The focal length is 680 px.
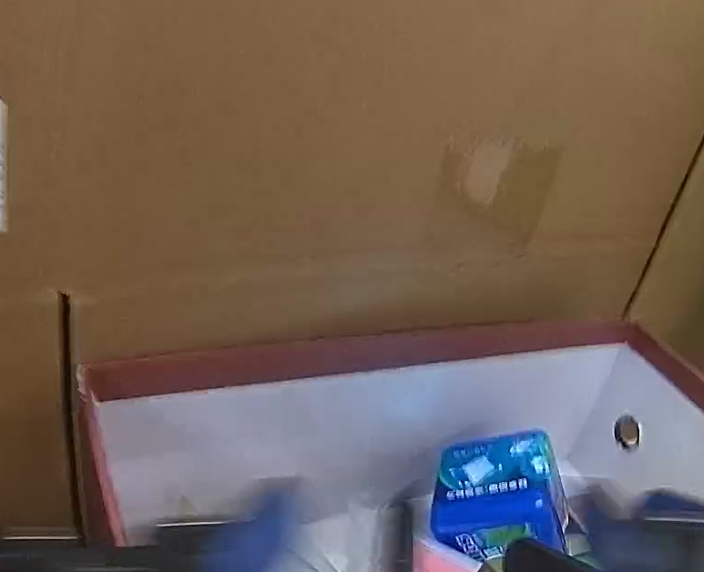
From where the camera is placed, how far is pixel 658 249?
38.3cm

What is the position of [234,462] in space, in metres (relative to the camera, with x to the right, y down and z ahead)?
(-0.049, 0.071, 0.269)

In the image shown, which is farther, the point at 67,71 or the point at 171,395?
the point at 171,395

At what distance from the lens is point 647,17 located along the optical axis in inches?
10.40

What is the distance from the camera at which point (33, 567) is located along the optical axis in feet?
0.282

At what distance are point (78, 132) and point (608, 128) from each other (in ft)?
0.759

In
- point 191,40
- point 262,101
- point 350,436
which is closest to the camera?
point 191,40

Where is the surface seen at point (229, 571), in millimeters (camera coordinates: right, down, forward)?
(-18, 39, 87)

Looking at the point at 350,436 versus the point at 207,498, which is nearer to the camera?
the point at 207,498

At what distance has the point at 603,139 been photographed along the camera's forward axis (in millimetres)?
298

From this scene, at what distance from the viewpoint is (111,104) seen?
0.178 meters

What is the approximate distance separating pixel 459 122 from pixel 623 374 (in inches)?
7.37

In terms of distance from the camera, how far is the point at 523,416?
1.130ft

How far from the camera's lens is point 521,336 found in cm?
31.7

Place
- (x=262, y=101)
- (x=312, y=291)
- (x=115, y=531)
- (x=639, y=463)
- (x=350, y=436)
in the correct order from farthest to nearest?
(x=639, y=463) > (x=350, y=436) > (x=312, y=291) > (x=262, y=101) > (x=115, y=531)

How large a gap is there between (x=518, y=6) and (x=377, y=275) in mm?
118

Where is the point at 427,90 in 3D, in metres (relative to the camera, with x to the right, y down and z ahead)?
(0.026, -0.069, 0.232)

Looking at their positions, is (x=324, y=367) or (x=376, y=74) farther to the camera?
(x=324, y=367)

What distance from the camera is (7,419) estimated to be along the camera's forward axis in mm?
214

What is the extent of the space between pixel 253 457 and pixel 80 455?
0.075m

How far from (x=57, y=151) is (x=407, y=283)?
0.156 m

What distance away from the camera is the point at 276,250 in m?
0.238

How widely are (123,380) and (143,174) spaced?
75 mm
